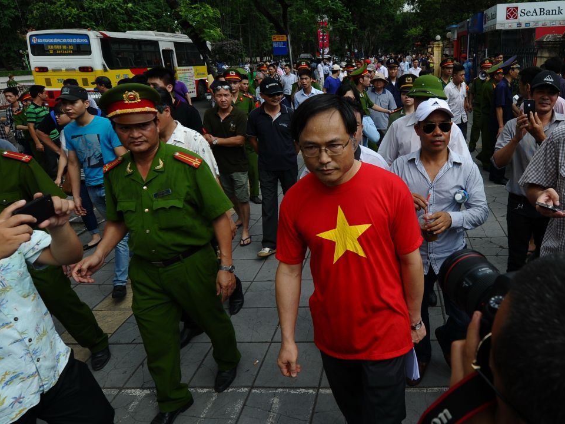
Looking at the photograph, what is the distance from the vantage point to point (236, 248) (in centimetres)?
546

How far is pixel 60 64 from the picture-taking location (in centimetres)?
1610

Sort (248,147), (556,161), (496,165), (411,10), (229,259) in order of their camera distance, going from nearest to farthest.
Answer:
(556,161)
(229,259)
(496,165)
(248,147)
(411,10)

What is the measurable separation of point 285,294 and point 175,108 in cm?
398

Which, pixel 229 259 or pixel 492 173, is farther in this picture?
pixel 492 173

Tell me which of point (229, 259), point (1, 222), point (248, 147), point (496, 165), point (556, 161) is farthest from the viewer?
point (248, 147)

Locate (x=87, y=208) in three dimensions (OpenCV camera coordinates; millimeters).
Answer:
(-2337, -39, 5313)

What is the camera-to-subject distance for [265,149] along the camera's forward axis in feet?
16.8

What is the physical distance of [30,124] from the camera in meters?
7.09

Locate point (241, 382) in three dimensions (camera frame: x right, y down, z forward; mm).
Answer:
(-293, 1193, 3167)

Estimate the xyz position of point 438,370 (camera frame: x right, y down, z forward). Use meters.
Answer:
(1.04, 1.07, 3.13)

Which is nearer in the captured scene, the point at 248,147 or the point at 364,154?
the point at 364,154

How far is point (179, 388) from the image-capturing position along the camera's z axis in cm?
285

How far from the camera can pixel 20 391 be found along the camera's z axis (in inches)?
70.7

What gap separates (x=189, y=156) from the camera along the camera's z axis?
2796 millimetres

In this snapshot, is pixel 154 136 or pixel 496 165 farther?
pixel 496 165

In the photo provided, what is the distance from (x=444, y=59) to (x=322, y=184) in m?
8.34

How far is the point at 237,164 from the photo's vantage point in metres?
5.48

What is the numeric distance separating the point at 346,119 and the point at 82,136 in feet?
11.3

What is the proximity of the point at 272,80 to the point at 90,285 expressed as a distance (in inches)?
120

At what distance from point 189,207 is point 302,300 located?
1757mm

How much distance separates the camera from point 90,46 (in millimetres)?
15690

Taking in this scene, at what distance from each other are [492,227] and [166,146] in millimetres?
4231
